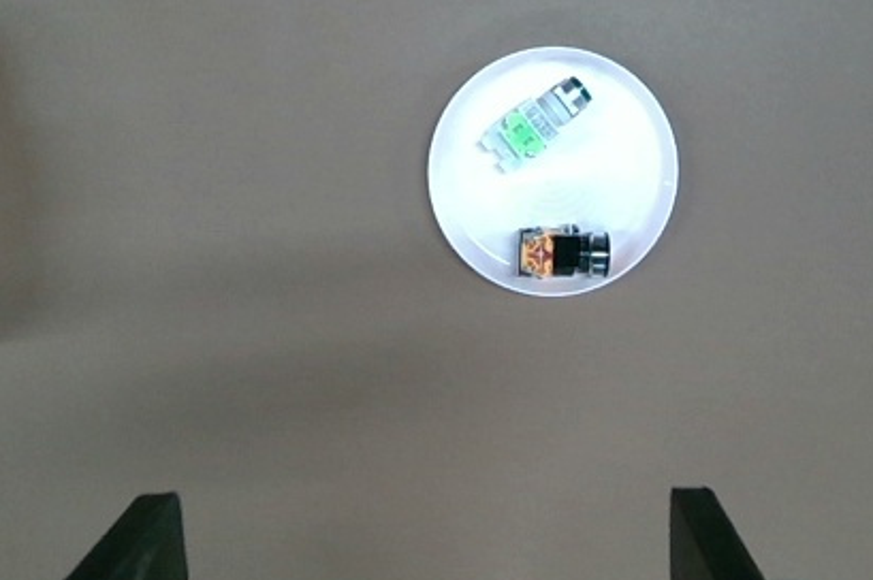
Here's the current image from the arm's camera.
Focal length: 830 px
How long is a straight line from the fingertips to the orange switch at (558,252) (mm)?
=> Approximately 449mm.
